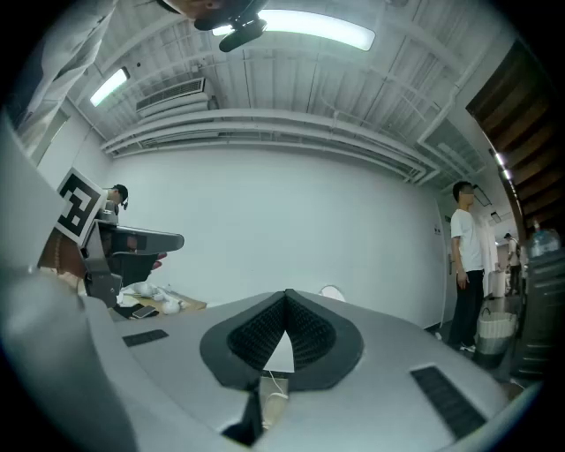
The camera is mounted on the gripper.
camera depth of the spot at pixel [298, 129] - 125.0 cm
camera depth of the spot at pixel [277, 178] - 143.2 cm
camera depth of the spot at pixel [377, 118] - 116.5 cm
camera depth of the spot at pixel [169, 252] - 112.0 cm
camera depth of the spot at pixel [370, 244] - 126.5 cm
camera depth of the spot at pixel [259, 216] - 129.1 cm
